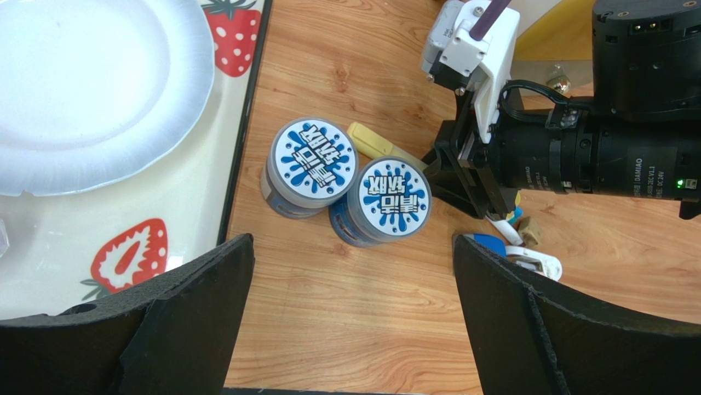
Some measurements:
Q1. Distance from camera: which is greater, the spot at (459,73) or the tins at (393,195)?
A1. the tins at (393,195)

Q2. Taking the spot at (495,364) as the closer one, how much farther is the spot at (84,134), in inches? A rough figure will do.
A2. 6 in

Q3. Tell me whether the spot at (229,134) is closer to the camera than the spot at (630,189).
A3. no

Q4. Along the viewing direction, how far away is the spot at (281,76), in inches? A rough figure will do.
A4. 13 in

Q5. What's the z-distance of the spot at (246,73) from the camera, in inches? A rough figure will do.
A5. 12 in

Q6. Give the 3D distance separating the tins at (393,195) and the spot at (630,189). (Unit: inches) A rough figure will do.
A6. 6 in

